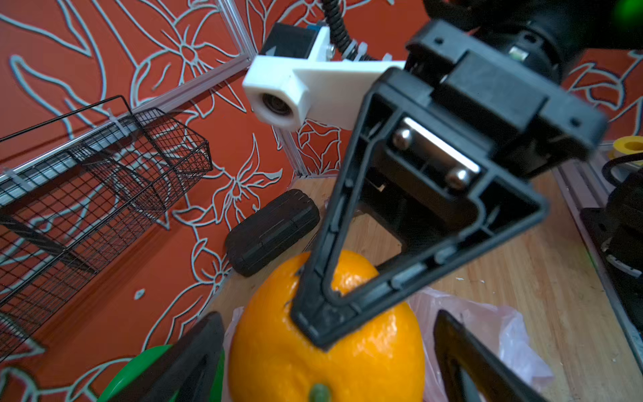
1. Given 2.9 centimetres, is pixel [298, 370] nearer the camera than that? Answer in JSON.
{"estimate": false}
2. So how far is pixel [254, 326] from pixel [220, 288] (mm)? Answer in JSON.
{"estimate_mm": 614}
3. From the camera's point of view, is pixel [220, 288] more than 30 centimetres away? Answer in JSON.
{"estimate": true}
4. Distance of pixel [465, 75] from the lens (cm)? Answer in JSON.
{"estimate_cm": 7.4}
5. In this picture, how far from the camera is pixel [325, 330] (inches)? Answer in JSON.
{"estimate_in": 2.8}
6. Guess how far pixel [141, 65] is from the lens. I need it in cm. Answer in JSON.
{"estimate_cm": 45.3}
